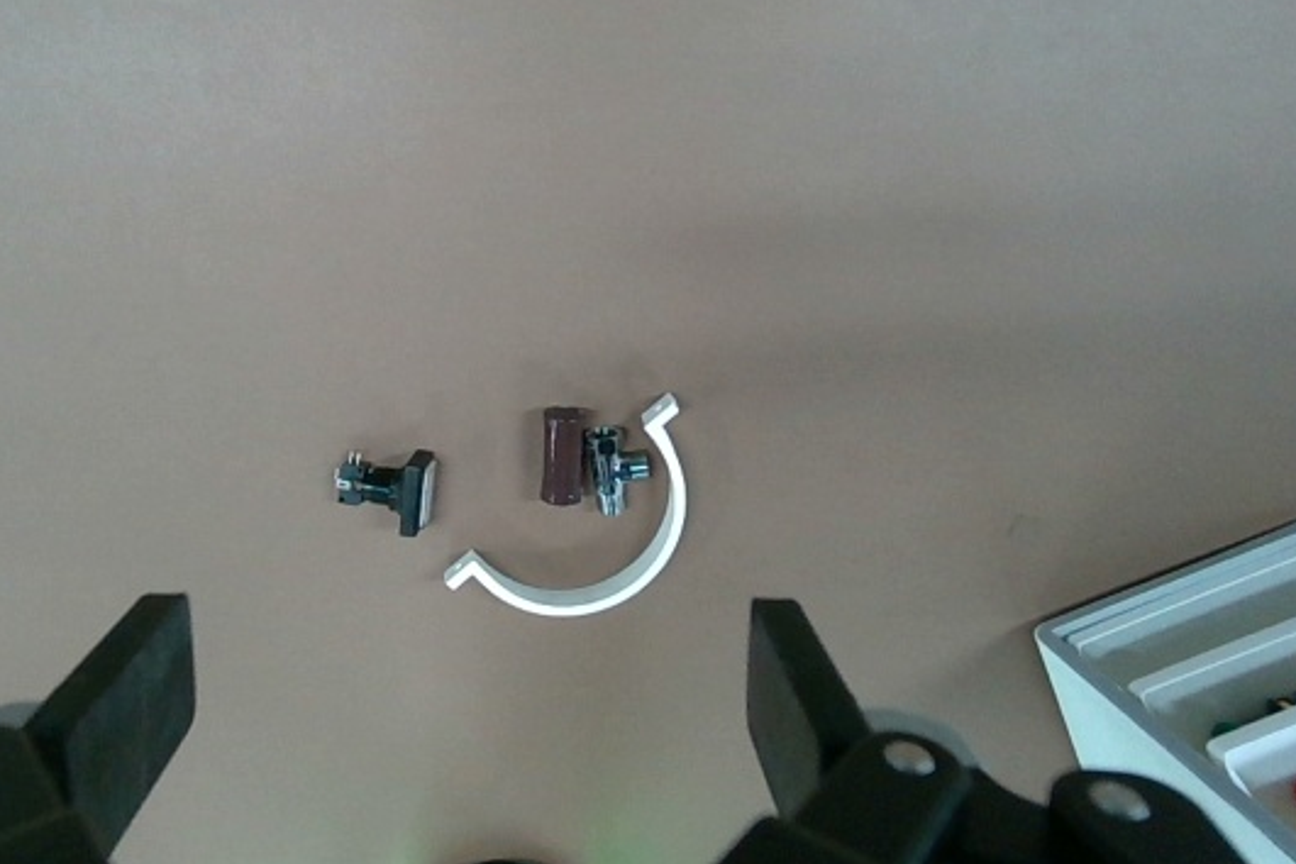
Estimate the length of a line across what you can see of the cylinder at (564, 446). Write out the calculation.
Real span ≈ 6.4 cm
Edge pixels: (561, 504), (567, 409)
Span in pixels = √((567 − 561)² + (504 − 409)²) = 95 px
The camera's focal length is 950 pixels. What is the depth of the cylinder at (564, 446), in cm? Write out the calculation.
Depth = focal length × real span / span in pixels = 950 × 6.4 / 95 = 64.0 cm
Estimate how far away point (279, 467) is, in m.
0.64
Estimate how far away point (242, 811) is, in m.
0.69
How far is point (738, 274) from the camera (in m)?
0.63
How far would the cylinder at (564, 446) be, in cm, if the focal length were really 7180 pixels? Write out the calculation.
Depth = focal length × real span / span in pixels = 7180 × 6.4 / 95 = 483.7 cm
